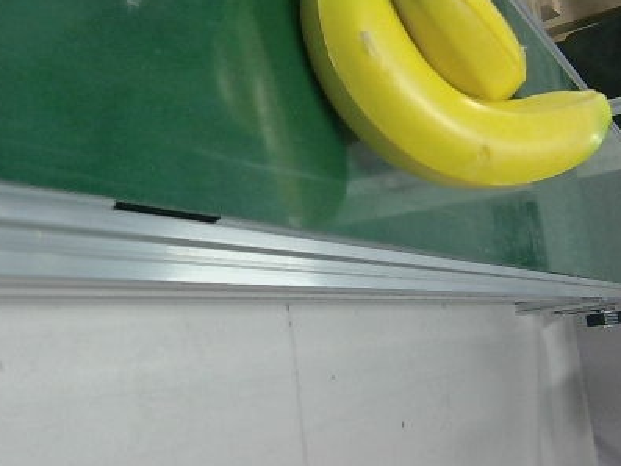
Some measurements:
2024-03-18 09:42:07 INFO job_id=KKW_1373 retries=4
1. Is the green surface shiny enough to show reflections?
Yes, it is.
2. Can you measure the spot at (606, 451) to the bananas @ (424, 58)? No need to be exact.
Roughly 151 centimeters
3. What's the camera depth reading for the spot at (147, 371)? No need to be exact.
Roughly 48 centimeters
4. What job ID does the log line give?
KKW_1373
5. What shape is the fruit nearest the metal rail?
It is long and curved, like a crescent.
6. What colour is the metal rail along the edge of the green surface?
The rail is silver.
